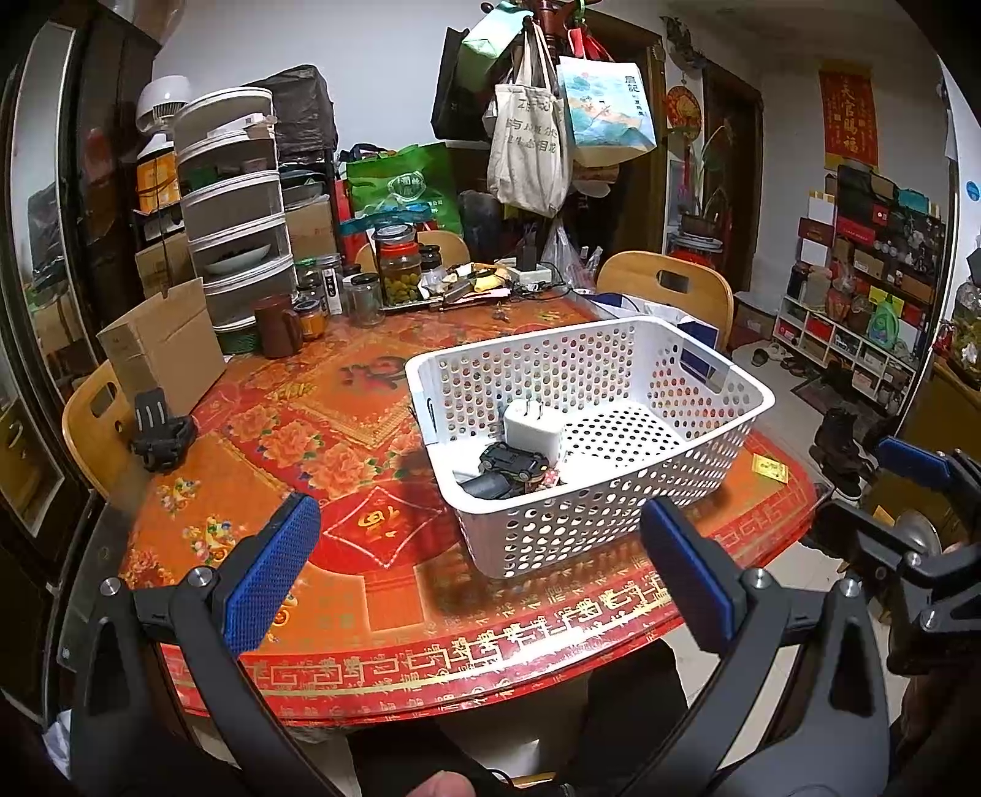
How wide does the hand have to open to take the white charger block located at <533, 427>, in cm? 5.6 cm
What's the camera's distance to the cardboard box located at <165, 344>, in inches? 18.1 in
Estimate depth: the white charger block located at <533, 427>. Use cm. 32.8 cm
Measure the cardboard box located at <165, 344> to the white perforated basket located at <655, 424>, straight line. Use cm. 74.4 cm
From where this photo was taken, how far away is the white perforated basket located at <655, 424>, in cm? 42.4 cm
